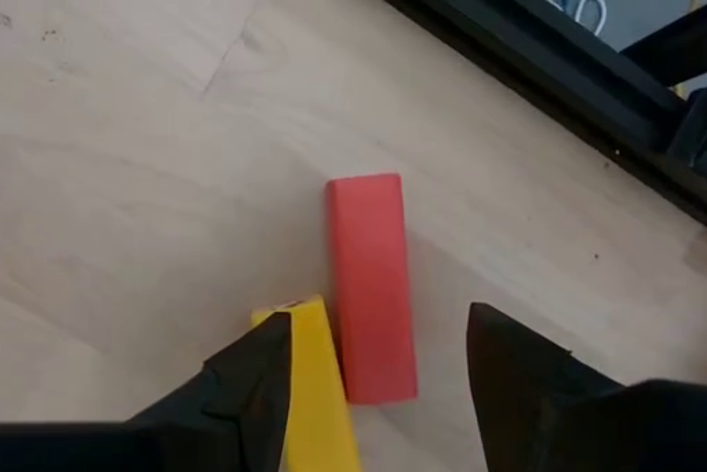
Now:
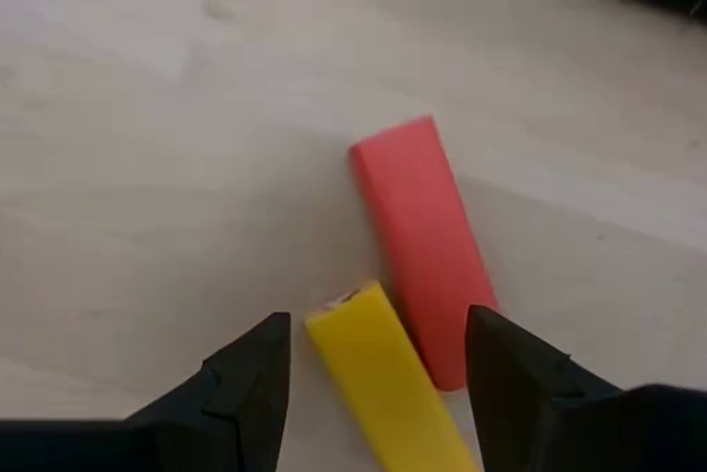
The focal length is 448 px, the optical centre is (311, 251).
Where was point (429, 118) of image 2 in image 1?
[397, 175]
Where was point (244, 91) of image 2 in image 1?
[253, 111]
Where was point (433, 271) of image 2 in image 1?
[369, 300]
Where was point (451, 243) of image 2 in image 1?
[389, 281]
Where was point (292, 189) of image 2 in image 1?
[271, 203]
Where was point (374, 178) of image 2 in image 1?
[340, 212]
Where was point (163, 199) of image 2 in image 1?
[158, 181]
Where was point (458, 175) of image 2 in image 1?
[409, 229]
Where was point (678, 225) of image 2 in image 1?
[571, 316]
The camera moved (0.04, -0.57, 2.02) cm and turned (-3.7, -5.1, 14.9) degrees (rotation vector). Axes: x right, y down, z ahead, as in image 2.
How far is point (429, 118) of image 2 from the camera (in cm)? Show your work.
In image 1: (397, 175)
Lens distortion: small
With the camera's turn undone = (397, 175) rotated by (3.7, 5.1, -14.9) degrees = (413, 118)
Shift in x = 413 - 429 = -16 px
Pixels from centre = 413 - 311 = 102 px
Depth = (focal length * move right - pixels from centre * move ahead) / shift = (448 * 0.04 - 102 * 2.02) / (-16) = (17.92 - 206.04) / (-16) = -188.12 / (-16) = 11.8 cm
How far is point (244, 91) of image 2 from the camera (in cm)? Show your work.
In image 1: (253, 111)
Lens distortion: small
With the camera's turn undone = (253, 111) rotated by (3.7, 5.1, -14.9) degrees = (254, 95)
Shift in x = 254 - 244 = 10 px
Pixels from centre = 254 - 311 = -57 px
Depth = (focal length * move right - pixels from centre * move ahead) / shift = (448 * 0.04 - (-57) * 2.02) / 10 = (17.92 - (-115.14)) / 10 = 133.06 / 10 = 13.3 cm
